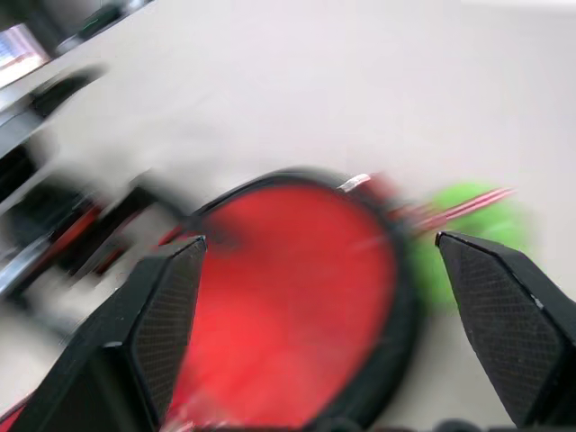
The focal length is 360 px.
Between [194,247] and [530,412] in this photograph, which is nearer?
[530,412]

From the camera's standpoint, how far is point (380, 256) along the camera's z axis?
7.90 inches

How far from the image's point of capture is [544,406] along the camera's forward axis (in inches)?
2.48

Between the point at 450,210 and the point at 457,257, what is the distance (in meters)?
0.131

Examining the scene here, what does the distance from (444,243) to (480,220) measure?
0.389 feet

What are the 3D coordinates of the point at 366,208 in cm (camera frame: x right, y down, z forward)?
(5.3, -0.5, 22.4)

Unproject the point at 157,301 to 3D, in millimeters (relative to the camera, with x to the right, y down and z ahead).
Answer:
(-24, 17, 68)

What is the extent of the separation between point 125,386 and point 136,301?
0.048 ft

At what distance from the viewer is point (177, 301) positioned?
78mm

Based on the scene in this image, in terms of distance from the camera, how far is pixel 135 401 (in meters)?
0.062

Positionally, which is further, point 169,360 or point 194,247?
point 194,247

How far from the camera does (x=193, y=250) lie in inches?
3.72

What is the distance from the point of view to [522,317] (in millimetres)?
67

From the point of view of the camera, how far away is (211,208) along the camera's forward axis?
0.836 ft

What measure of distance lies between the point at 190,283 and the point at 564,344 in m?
0.077

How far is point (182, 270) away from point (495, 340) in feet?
0.234

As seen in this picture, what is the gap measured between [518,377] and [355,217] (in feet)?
0.513

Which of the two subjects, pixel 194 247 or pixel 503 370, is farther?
pixel 194 247

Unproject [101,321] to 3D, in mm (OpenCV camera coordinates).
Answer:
(-33, 19, 63)

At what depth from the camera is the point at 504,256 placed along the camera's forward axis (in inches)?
3.02

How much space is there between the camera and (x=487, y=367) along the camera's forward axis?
7.9 centimetres
